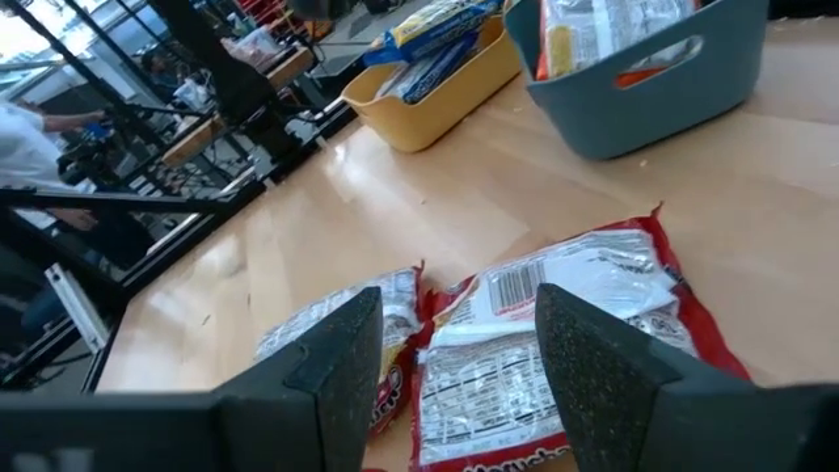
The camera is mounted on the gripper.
Operator: Along the tool's pointing axis, how far past the tip is the teal bin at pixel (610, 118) (inches)?
Robot: 7.2 in.
Operator: the move, not forward, that aims the claw at the dark red-and-white Maruchan packet at pixel (488, 425) (inches)?
Robot: 0.8 in to the right; 3.3 in down.
Operator: Tell me whether the hand should shift up or down, as the wrist camera sees it, to point at the teal bin.
Robot: Up.
Operator: Estimate depth: the dark red-and-white Maruchan packet at pixel (488, 425). Report lengths in inches.
Robot: 7.1 in.
